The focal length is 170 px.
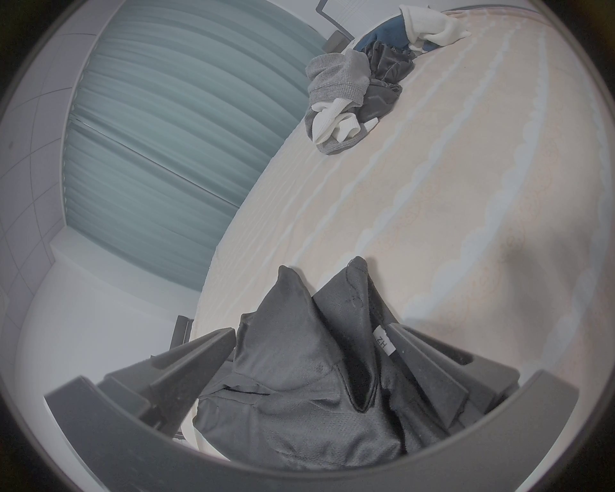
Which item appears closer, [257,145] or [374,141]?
[374,141]

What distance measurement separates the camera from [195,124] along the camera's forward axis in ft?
3.29

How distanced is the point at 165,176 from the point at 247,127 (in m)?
0.89

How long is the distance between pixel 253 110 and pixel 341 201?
1.42 metres

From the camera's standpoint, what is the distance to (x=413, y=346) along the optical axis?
6.4 cm

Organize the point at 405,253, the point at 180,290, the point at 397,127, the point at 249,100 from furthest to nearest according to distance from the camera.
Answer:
the point at 180,290 → the point at 249,100 → the point at 397,127 → the point at 405,253

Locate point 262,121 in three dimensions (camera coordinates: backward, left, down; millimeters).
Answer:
(-1132, 363, -1013)

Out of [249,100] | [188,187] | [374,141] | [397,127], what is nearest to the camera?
[397,127]

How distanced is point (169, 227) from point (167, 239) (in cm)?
19.5

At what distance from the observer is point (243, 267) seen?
42.5cm

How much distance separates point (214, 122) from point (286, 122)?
1.973 ft

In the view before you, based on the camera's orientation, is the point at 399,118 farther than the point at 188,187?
No

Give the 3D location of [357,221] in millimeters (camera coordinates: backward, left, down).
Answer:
(-171, -54, -26)

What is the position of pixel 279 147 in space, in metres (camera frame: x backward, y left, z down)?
(-1.299, 0.236, -0.849)

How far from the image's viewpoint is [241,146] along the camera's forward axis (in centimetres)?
122.4

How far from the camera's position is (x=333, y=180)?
9.68 inches

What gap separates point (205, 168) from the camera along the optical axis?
1.26 m

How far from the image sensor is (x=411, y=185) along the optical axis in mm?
132

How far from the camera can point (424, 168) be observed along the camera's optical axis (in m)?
0.13

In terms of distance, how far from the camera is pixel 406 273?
0.357 feet

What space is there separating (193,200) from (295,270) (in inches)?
66.47

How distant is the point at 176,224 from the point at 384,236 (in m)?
2.04

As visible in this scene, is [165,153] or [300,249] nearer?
[300,249]
